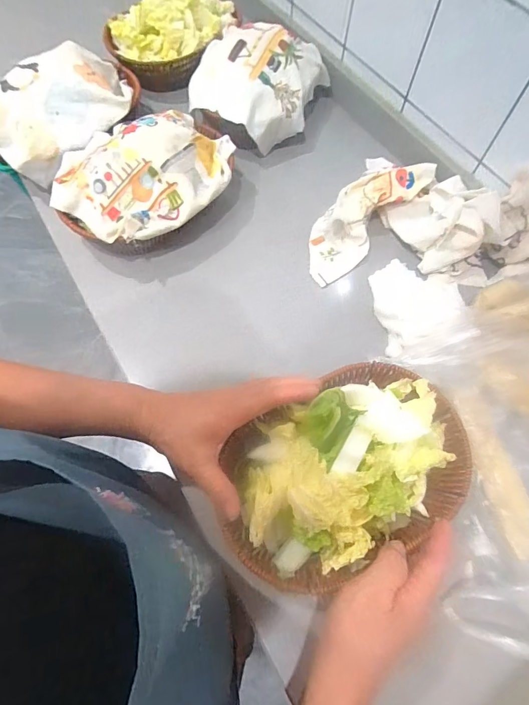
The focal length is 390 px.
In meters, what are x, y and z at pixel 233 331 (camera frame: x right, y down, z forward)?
(-0.041, -0.028, 0.507)

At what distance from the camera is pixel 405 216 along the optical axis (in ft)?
1.73

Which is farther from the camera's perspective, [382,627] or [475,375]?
[475,375]

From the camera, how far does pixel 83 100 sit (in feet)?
1.65

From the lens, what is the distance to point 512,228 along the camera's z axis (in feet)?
1.61

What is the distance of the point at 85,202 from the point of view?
17.17 inches

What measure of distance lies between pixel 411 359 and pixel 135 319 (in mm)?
330

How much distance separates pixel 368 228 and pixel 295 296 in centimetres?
14.3

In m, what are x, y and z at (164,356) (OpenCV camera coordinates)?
(-0.127, 0.005, 0.495)

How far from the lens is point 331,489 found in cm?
30.9

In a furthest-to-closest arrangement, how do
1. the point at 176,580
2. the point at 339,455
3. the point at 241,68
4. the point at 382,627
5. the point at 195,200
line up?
the point at 241,68 > the point at 195,200 > the point at 339,455 > the point at 382,627 > the point at 176,580

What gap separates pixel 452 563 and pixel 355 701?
18.5cm

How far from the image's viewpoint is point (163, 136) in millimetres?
452

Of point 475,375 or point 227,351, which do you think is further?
point 227,351

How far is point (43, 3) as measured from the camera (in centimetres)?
72.2

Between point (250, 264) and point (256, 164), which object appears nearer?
point (250, 264)

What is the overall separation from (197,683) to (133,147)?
1.610ft

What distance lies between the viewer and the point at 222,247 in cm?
51.6

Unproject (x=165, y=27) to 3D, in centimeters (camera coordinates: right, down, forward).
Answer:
(-15.7, -51.5, 61.9)

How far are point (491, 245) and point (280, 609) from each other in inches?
19.34

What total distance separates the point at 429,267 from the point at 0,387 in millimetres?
479

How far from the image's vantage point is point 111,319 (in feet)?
1.59

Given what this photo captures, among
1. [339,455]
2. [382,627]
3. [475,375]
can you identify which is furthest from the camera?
[475,375]
